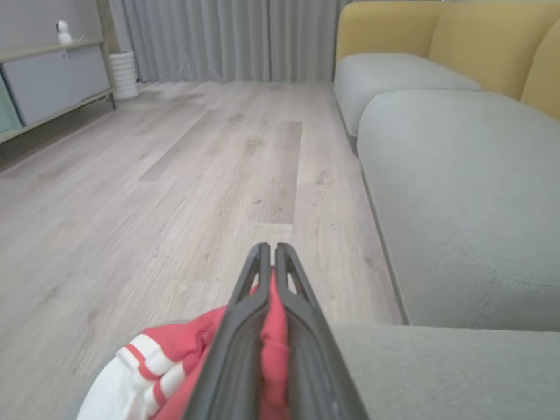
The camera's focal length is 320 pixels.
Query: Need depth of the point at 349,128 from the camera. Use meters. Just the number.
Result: 1.63
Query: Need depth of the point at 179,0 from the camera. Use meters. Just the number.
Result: 3.06
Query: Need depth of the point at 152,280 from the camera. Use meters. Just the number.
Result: 0.91
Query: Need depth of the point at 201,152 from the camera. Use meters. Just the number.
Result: 1.73
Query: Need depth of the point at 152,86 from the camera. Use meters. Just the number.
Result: 3.25
